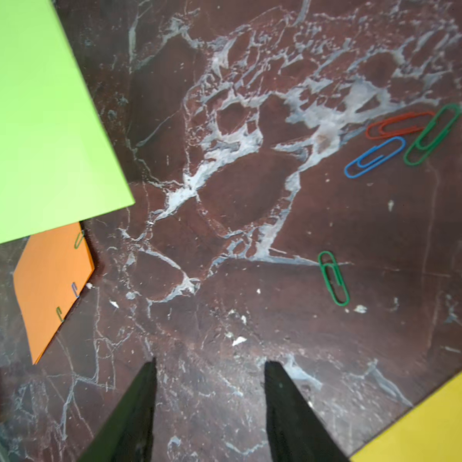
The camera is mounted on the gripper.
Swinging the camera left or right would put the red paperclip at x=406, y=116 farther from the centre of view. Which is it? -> left
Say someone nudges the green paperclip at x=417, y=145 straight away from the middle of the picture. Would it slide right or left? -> right
